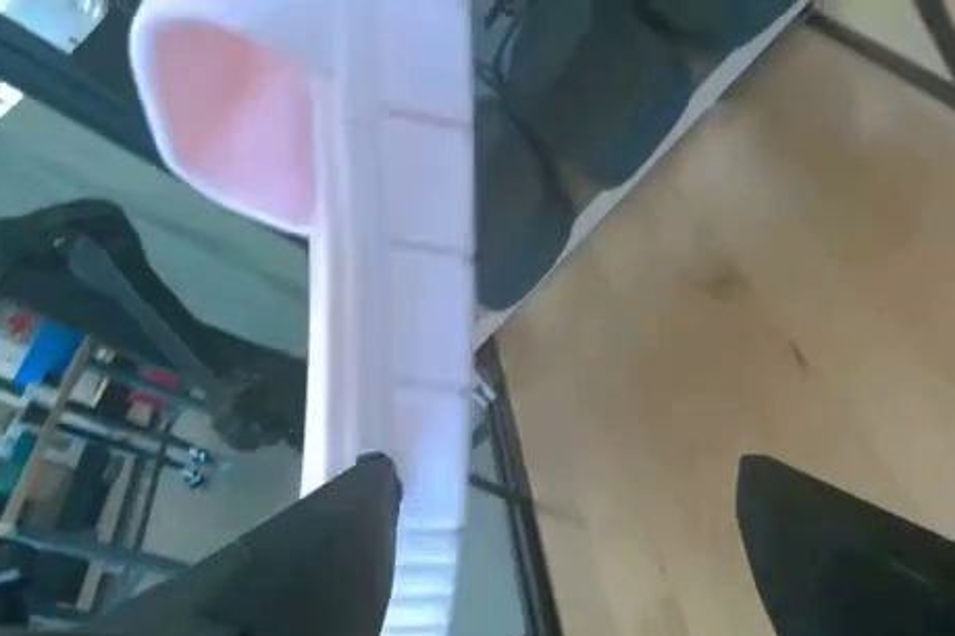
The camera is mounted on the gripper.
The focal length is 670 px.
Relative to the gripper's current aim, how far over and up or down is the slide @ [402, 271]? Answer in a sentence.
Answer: Correction is 3.2 centimeters to the left and 3.0 centimeters up.
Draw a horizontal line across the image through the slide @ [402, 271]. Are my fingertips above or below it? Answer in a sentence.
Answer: In the image, the fingertips are below the slide @ [402, 271].
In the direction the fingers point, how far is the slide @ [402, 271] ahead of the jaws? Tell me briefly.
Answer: Around 2.4 centimeters forward.
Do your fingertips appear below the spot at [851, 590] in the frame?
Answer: No.
